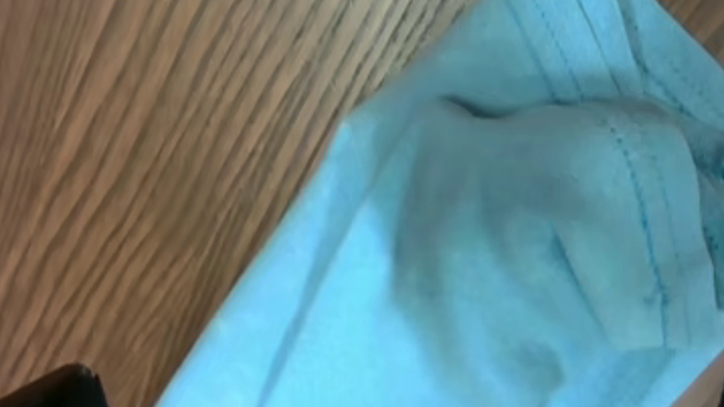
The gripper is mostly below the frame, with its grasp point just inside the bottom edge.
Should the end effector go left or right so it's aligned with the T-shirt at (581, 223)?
Right.
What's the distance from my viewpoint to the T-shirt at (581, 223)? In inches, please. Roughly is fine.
Roughly 6 inches.
